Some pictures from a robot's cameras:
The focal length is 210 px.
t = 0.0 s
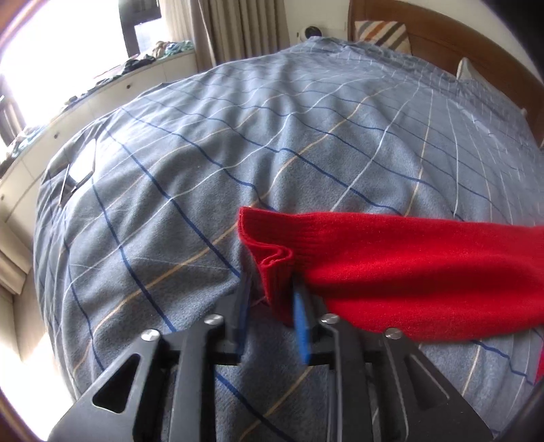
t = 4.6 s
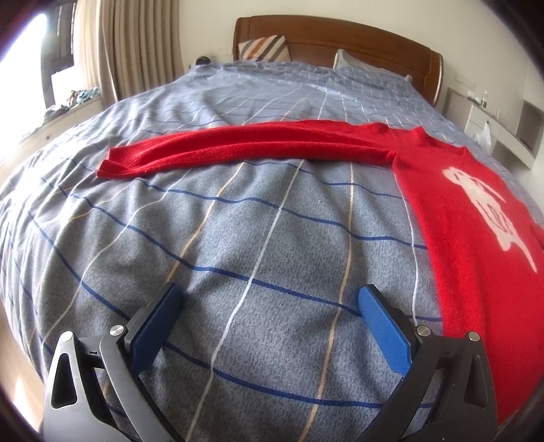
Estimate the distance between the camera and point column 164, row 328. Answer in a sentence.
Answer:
I'd estimate 74 millimetres.
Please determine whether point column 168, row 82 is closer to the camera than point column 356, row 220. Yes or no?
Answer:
No
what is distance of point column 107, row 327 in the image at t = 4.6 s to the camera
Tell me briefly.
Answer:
Depth: 70 millimetres.
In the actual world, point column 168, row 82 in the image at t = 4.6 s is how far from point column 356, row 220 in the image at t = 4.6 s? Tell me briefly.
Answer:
approx 2366 millimetres
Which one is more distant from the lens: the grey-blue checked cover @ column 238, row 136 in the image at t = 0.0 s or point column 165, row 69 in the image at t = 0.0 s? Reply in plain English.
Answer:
Probably point column 165, row 69 in the image at t = 0.0 s.
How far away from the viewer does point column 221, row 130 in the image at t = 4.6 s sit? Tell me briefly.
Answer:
About 198 millimetres.
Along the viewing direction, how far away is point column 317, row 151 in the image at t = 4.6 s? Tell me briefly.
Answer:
About 184 millimetres.
